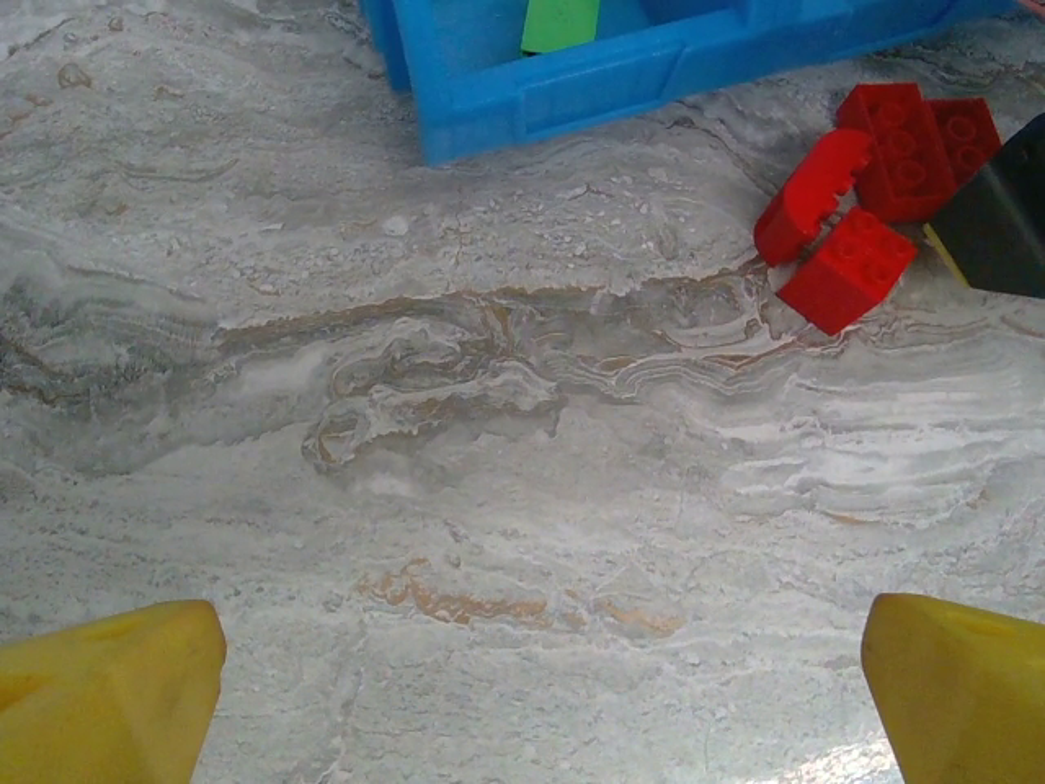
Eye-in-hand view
Q: How broad is the red lego at 861,260? No need to be exact.
A: About 3 centimeters.
Q: Depth reading at the red lego at 861,260? No need to be exact.
A: Depth: 26 centimeters.
Q: Depth to the blue bin at 484,97, please. No need to be exact.
A: Roughly 24 centimeters.
